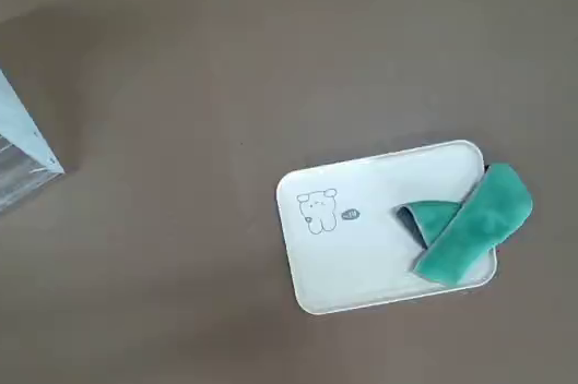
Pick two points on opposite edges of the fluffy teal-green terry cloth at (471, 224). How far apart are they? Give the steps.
Real size ≈ 16.5 cm
Opposite edges: (426, 246), (531, 197)
Size in the image = sqrt((531 - 426)^2 + (246 - 197)^2) = 116 px
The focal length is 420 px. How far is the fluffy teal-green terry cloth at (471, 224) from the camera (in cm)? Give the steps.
Depth = focal length * real size / size in the image = 420 * 16.5 / 116 = 59.7 cm
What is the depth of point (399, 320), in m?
0.658
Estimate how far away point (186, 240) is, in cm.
64.9
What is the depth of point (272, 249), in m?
0.648
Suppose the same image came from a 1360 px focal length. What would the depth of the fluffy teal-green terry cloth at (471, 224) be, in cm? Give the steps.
Depth = focal length * real size / size in the image = 1360 * 16.5 / 116 = 193.4 cm
